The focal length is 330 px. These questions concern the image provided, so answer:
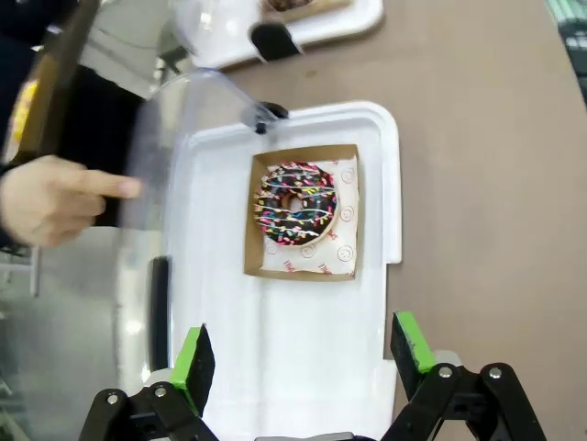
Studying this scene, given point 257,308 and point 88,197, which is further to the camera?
point 257,308

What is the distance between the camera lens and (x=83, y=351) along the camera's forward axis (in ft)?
5.905

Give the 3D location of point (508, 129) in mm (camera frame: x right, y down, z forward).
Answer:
(242, -107, 306)

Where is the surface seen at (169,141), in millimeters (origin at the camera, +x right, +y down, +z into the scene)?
(-98, -66, 246)

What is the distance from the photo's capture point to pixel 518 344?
0.900 feet

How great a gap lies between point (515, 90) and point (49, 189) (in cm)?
50.0

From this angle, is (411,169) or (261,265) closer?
(411,169)

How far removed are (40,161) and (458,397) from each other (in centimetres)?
35.8

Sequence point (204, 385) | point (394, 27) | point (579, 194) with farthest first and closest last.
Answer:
point (394, 27) > point (579, 194) > point (204, 385)

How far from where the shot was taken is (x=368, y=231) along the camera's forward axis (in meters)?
0.345

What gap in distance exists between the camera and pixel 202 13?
15.94 inches

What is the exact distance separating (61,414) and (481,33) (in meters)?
3.134

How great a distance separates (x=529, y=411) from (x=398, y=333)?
0.065 metres

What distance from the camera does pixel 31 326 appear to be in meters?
2.057

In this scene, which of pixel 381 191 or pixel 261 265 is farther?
pixel 261 265

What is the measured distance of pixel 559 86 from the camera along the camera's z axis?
0.281 meters

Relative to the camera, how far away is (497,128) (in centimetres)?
31.2

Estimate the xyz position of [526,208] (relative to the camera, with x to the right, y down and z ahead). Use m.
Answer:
(0.248, -0.017, 0.290)

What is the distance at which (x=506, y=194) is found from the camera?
301 millimetres

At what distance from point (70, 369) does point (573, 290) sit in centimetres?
265.8

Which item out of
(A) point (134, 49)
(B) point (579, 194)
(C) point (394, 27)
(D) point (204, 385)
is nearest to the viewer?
(D) point (204, 385)

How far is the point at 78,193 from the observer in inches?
10.03

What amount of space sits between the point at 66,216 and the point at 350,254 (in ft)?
0.932
